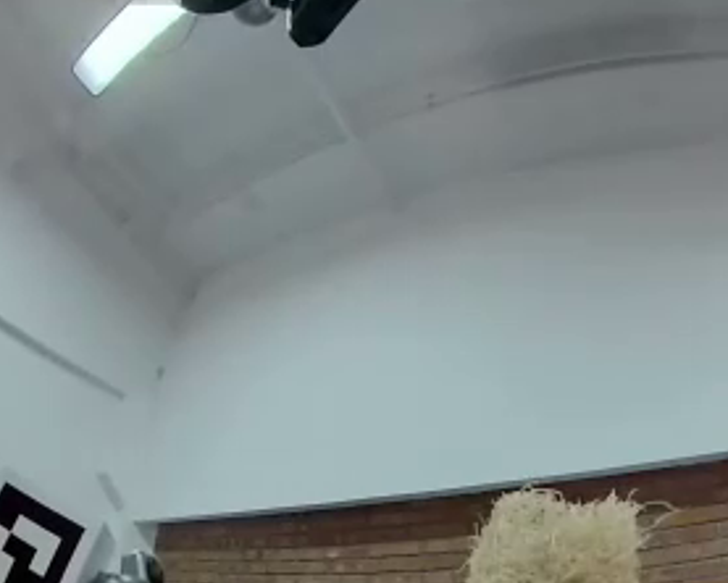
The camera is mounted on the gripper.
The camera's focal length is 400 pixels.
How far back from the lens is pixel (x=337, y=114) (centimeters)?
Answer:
231.0
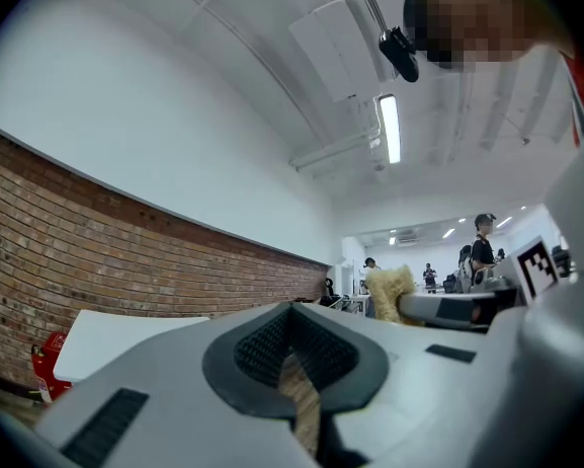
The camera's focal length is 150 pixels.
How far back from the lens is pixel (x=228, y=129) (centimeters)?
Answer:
132.0
